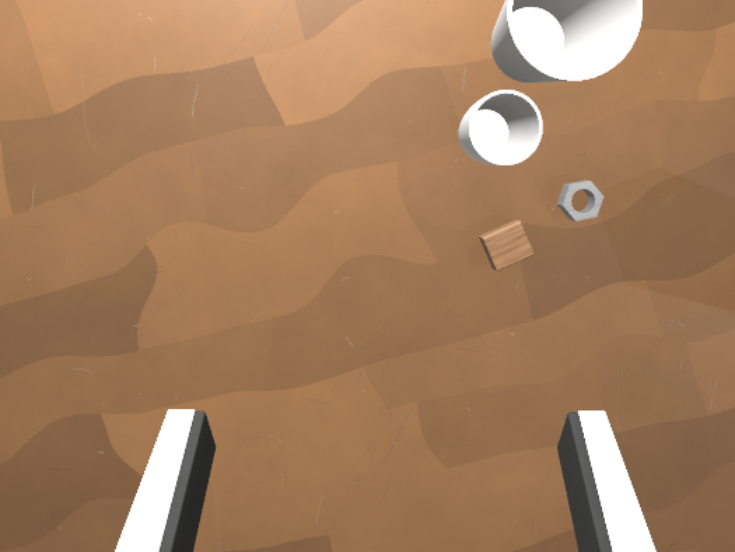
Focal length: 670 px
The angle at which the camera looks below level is 81 degrees.
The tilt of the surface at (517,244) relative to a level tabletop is 0 degrees.
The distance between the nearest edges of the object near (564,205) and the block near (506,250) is 1.2 inches.
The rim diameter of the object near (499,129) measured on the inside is 1.6 inches.
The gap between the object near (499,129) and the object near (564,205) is 1.8 inches.
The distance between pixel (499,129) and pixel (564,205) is 2.7 inches.
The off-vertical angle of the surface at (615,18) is 7 degrees.
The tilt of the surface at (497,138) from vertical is 90 degrees.
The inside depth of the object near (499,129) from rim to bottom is 2.4 inches.
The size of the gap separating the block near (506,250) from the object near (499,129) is 1.7 inches.
